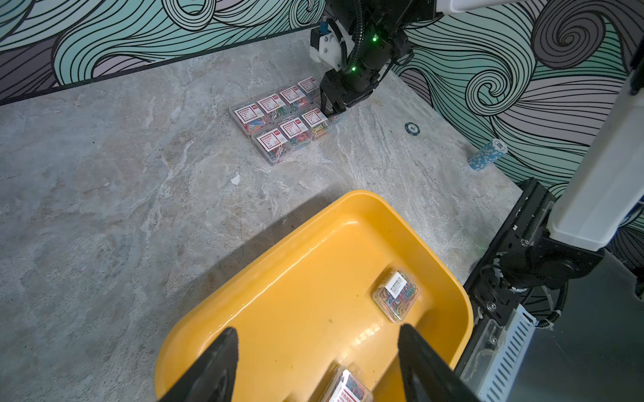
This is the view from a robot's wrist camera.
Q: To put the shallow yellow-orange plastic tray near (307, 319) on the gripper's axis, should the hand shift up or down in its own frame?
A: down
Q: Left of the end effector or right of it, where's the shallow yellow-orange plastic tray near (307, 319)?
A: left
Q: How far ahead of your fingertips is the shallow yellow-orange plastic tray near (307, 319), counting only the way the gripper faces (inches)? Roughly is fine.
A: 6
